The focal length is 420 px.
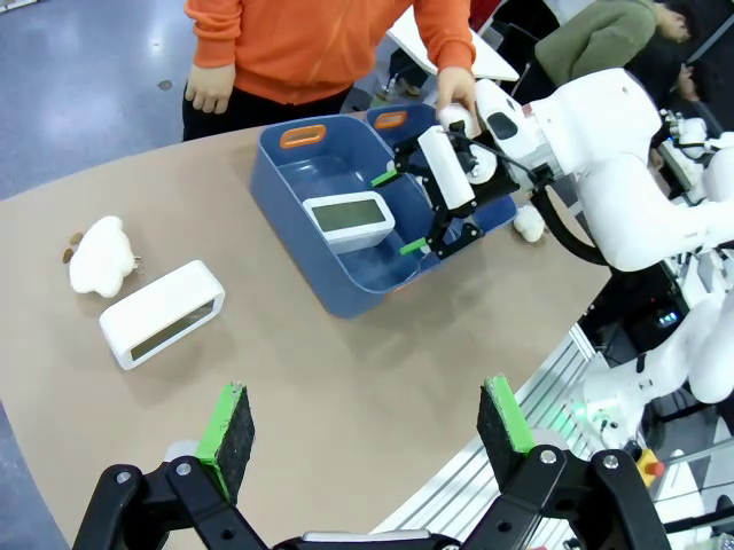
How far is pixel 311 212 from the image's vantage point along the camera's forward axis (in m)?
0.543

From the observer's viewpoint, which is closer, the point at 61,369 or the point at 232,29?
the point at 61,369

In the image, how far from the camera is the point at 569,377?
0.926 m

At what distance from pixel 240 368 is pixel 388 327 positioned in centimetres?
21.8

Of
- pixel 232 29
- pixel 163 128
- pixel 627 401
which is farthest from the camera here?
pixel 163 128

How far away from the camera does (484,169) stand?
387 millimetres

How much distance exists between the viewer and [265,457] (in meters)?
0.427

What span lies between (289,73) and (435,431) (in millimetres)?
651

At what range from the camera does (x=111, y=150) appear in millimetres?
1466

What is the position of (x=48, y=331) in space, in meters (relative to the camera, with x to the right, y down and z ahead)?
(-0.362, 0.058, 0.373)

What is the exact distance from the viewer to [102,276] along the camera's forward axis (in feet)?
1.313

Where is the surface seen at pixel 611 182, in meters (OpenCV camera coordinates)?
(0.250, -0.100, 0.365)

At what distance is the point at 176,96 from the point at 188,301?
5.886ft

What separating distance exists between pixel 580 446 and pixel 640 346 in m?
2.137

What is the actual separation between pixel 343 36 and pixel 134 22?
213.2 centimetres

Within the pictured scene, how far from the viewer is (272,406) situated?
1.509ft

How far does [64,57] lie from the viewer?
5.071 feet

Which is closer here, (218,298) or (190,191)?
(218,298)

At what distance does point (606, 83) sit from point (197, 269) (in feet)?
1.546

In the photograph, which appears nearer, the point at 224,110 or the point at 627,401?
the point at 224,110

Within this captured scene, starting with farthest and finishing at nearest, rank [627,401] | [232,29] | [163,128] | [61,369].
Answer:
1. [163,128]
2. [627,401]
3. [232,29]
4. [61,369]

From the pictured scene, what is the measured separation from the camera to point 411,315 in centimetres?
61.2

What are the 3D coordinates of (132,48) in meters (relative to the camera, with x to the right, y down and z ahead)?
(-1.284, -1.275, 1.771)
